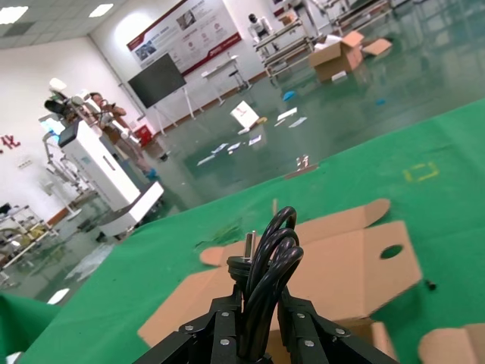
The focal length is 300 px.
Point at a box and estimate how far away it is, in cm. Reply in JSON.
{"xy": [342, 56], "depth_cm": 367.9}
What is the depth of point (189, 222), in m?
0.693
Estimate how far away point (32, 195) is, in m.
5.319
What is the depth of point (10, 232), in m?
4.623
